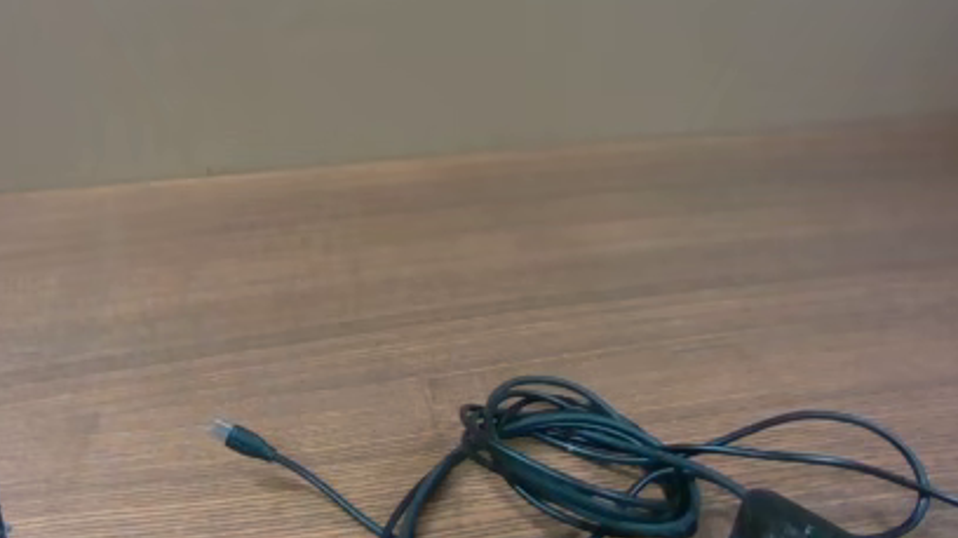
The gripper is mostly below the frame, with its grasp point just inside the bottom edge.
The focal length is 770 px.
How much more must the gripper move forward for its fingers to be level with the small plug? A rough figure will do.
Approximately 19 cm
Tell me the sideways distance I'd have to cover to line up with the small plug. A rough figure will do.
6 cm left
